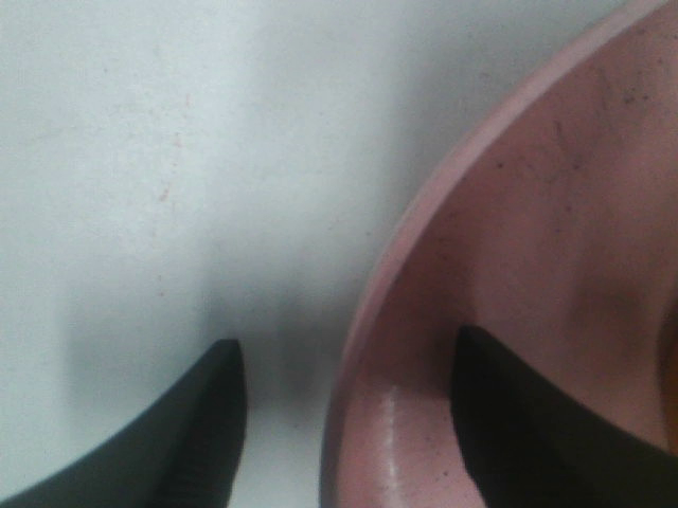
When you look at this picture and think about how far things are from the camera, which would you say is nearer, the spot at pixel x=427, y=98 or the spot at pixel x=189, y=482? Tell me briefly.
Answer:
It looks like the spot at pixel x=189, y=482 is nearer.
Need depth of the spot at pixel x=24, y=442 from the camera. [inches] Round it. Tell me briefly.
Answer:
Somewhere near 5 inches.
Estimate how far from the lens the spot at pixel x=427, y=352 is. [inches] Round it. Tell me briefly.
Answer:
I'd estimate 5 inches.
